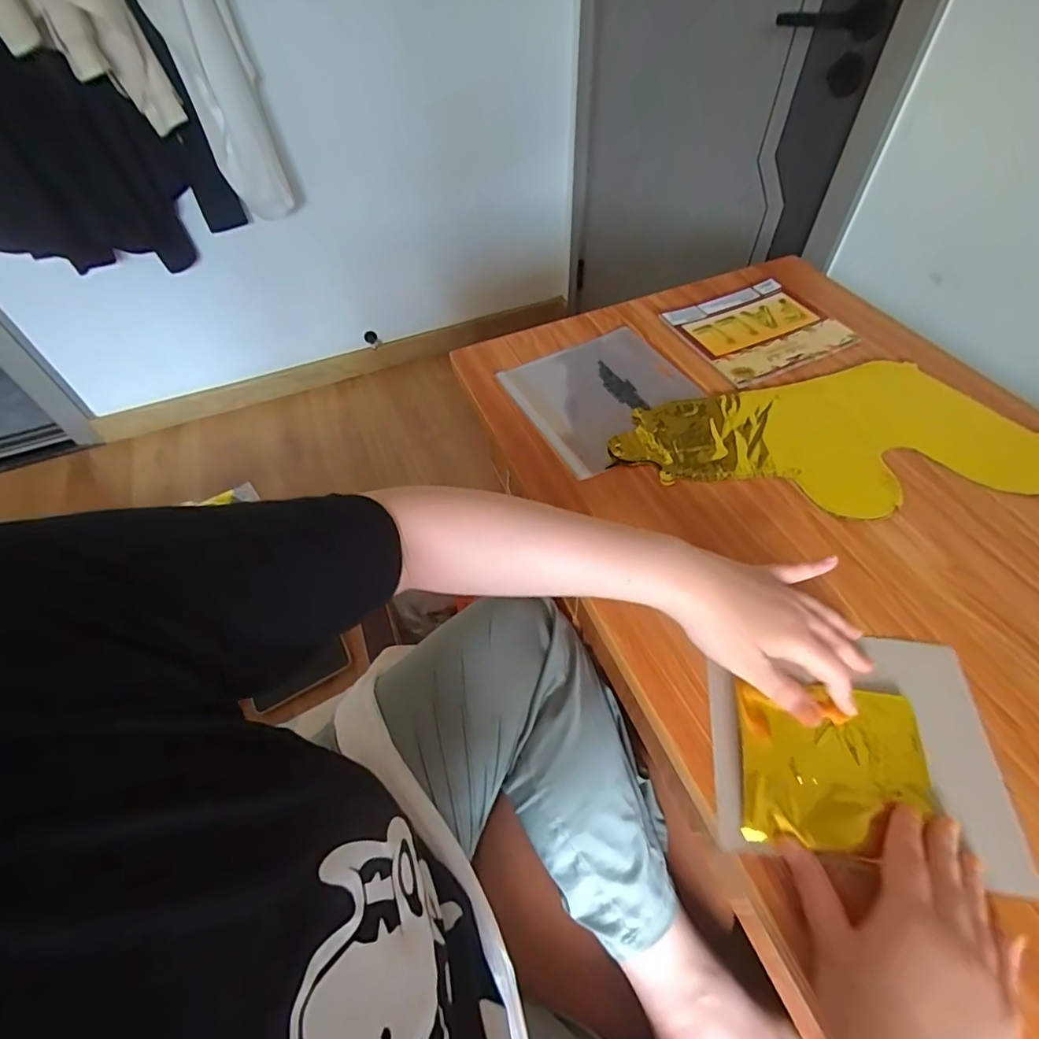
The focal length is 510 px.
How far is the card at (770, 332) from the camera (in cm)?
67.1
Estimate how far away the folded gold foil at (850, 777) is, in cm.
35.8
